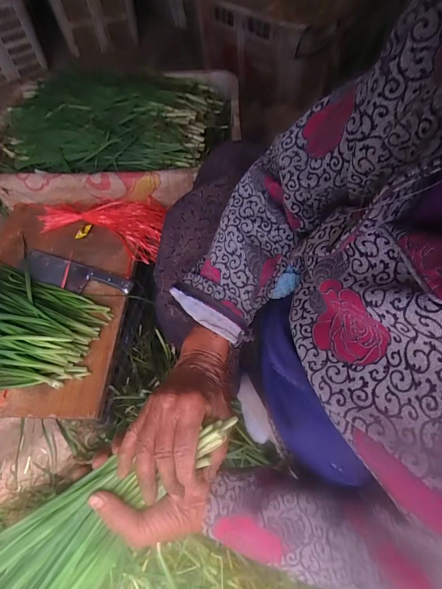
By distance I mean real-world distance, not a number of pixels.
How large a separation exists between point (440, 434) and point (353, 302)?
0.313ft

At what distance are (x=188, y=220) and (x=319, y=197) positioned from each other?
0.756 ft

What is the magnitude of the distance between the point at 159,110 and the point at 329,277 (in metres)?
0.734

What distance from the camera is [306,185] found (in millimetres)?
314

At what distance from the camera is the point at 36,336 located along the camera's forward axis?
571 mm

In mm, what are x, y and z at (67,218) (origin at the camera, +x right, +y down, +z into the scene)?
(-384, -189, 800)

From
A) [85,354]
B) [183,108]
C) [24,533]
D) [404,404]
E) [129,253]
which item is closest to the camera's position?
[404,404]

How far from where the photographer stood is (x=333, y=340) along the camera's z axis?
0.877 feet

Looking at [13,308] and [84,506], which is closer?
[84,506]

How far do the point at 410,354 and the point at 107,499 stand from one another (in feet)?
0.972

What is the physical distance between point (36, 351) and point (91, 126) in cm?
58.3

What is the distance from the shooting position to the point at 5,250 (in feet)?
2.521

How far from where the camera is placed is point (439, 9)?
0.194 m

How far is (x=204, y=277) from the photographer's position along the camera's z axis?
40.0cm

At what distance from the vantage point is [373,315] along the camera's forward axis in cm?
22.2

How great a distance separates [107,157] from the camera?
81.6 cm

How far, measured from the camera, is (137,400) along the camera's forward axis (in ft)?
2.573

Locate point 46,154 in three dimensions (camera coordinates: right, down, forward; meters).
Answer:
(-0.453, -0.365, 0.834)

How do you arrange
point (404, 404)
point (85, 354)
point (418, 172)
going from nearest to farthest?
point (418, 172), point (404, 404), point (85, 354)

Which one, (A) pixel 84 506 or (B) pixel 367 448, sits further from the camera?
(A) pixel 84 506

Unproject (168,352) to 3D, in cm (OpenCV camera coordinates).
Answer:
(-13.2, 14.8, 81.4)

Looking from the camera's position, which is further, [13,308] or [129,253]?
[129,253]

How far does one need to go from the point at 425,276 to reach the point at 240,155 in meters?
0.469
